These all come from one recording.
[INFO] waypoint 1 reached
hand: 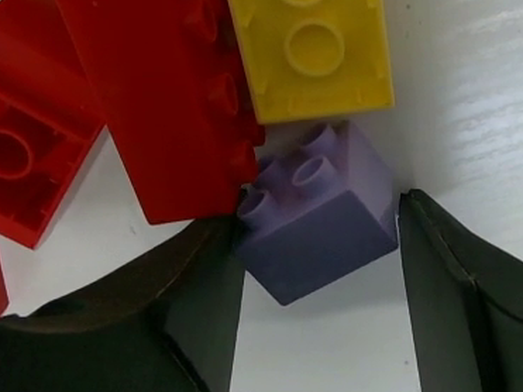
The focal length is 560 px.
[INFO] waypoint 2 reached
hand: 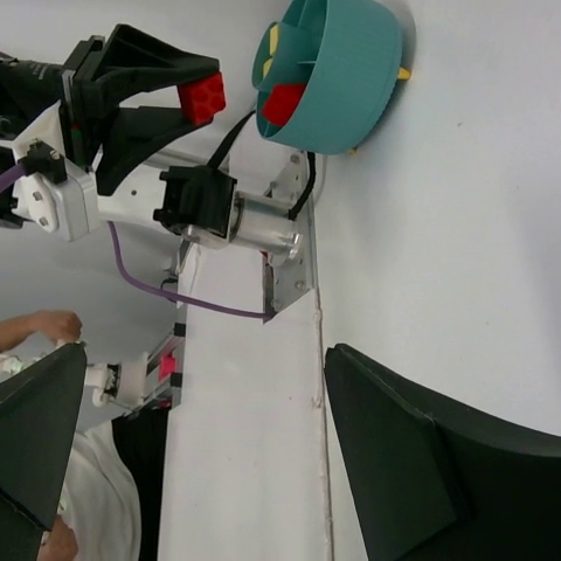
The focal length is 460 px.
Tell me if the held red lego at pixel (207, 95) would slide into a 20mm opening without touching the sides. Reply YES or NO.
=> NO
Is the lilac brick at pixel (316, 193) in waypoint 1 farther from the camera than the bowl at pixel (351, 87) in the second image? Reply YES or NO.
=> NO
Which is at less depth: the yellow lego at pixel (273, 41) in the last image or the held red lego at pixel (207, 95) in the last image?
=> The held red lego
